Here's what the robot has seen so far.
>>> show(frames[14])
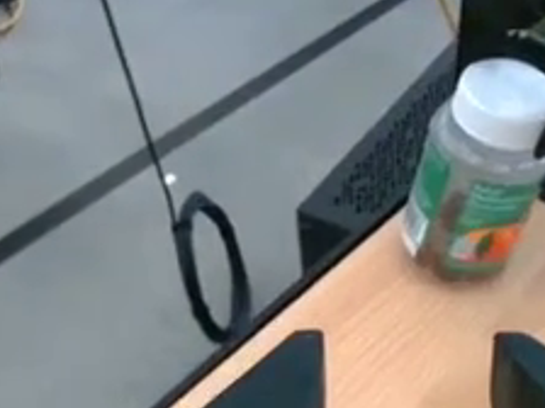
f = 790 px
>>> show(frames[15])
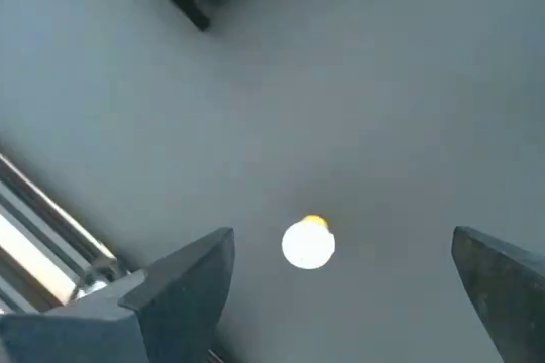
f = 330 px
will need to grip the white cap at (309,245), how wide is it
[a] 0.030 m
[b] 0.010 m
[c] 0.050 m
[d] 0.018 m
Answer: a
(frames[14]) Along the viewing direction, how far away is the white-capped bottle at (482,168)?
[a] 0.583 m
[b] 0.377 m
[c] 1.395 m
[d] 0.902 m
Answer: b
